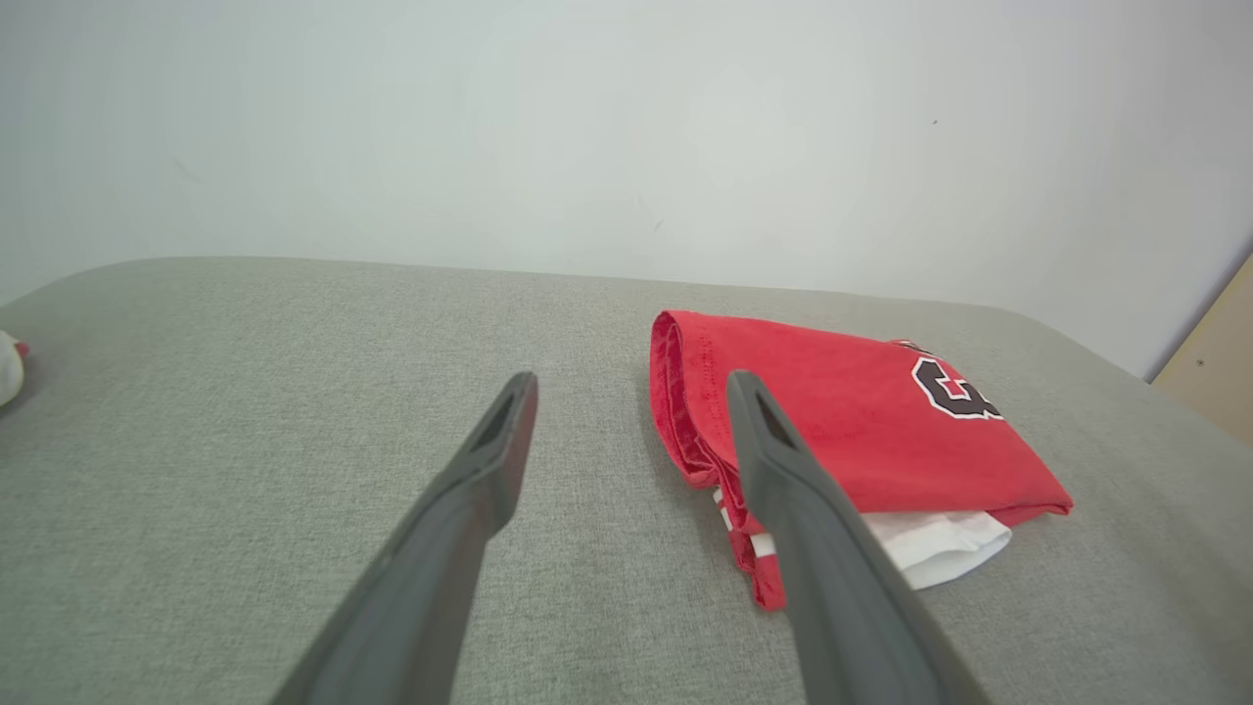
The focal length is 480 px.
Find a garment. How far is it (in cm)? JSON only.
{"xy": [915, 444], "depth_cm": 23.6}
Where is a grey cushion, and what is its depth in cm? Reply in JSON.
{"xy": [241, 414], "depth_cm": 23.1}
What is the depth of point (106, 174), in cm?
51.8
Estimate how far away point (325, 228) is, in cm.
58.0
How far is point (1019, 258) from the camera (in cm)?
71.6
